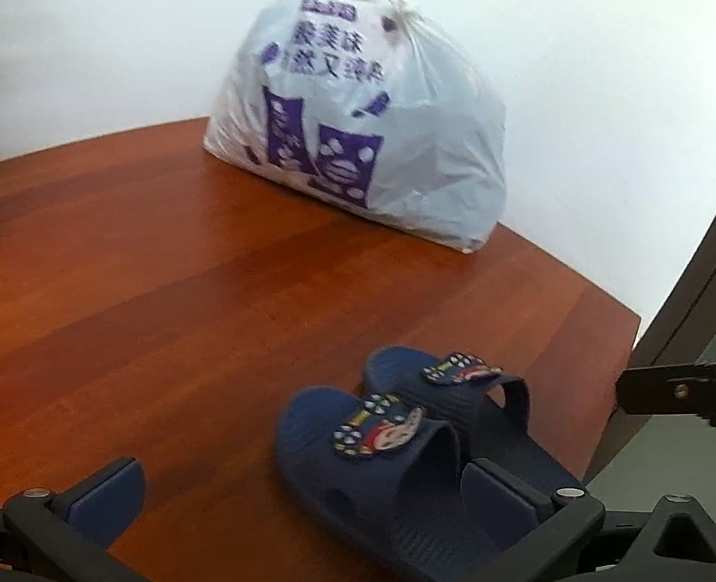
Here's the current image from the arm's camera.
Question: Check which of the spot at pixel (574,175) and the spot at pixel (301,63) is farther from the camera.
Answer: spot at pixel (574,175)

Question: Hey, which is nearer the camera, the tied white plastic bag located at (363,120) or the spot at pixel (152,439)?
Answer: spot at pixel (152,439)

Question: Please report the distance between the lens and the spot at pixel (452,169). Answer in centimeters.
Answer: 52.8

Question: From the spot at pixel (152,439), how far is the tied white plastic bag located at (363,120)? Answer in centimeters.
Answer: 35.1

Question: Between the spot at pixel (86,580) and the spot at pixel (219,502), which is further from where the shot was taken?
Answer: spot at pixel (219,502)

